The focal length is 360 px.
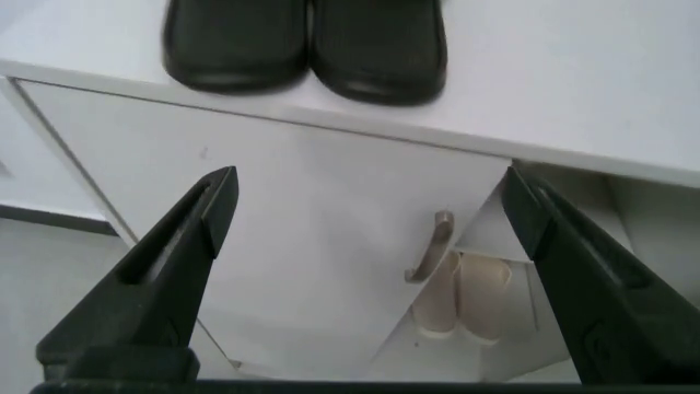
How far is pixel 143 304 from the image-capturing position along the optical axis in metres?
0.078

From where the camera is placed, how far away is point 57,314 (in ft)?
2.410
